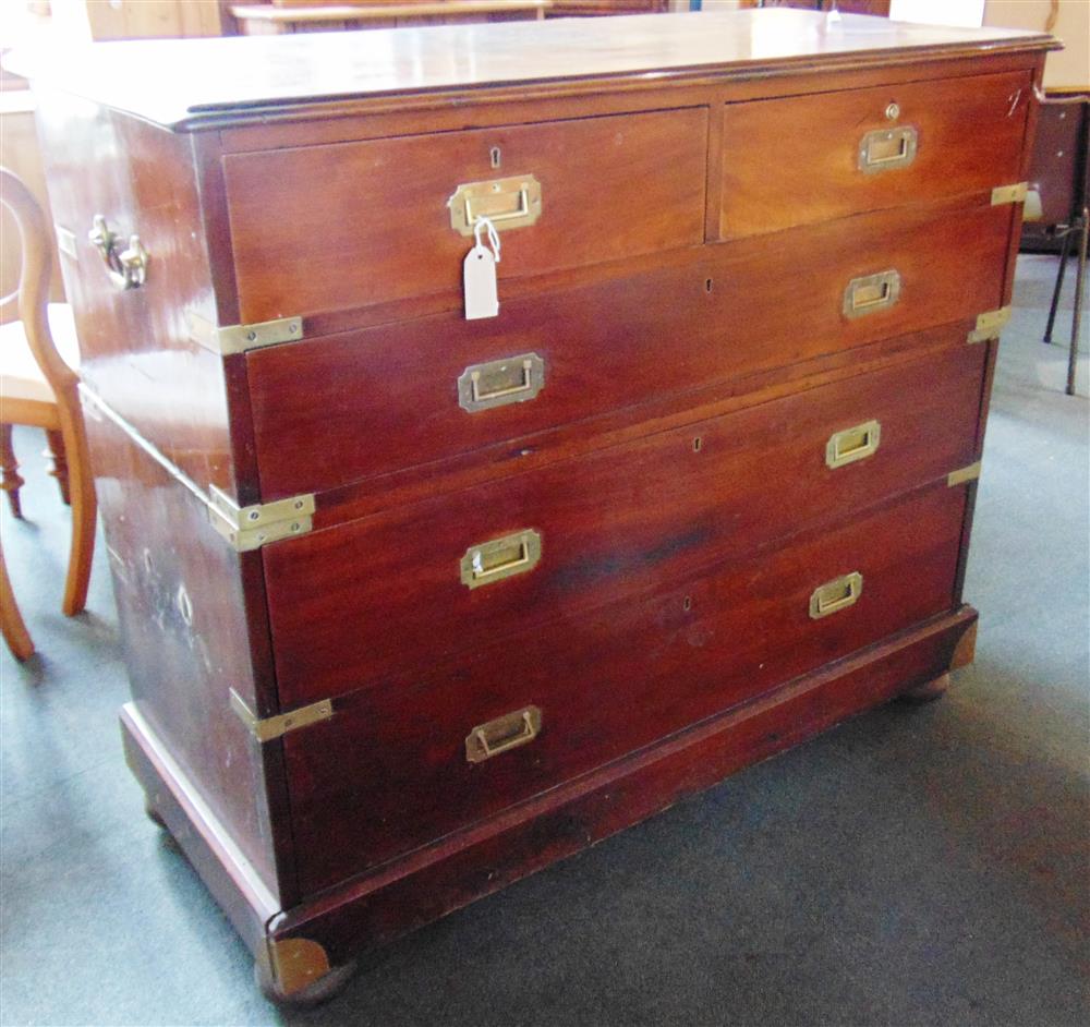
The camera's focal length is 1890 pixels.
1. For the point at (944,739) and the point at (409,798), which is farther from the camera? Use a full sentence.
Comparing the point at (409,798) and the point at (944,739), the more distant object is the point at (944,739).
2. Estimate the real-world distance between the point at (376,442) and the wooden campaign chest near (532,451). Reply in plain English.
Straight-line distance, the point at (376,442) to the wooden campaign chest near (532,451): 20 cm.
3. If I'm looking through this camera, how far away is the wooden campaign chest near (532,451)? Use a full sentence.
The estimated depth of the wooden campaign chest near (532,451) from the camera is 208 cm.
